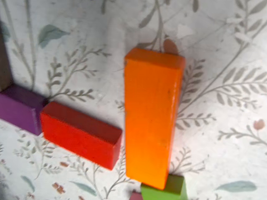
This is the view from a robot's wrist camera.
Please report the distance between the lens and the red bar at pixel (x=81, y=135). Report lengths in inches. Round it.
That's 6in.
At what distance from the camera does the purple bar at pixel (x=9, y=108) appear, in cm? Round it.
Depth: 17cm.
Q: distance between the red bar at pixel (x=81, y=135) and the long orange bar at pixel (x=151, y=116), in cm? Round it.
Around 6cm, point to point.
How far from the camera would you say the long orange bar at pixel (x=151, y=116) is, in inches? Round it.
5in, roughly.
